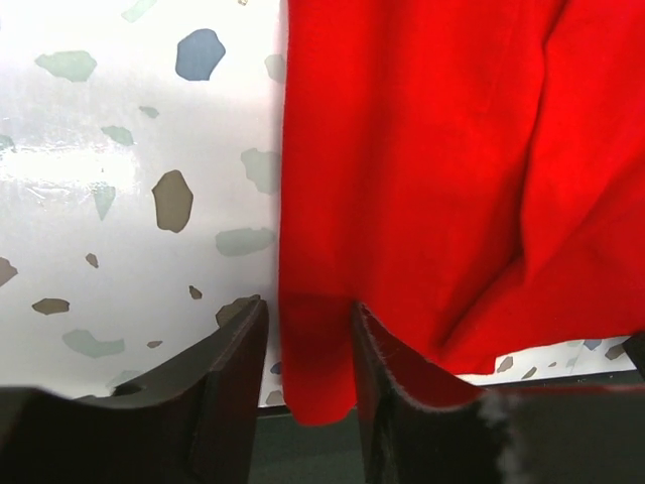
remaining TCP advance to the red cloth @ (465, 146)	1.7 inches
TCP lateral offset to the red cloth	Right: 2.3 inches
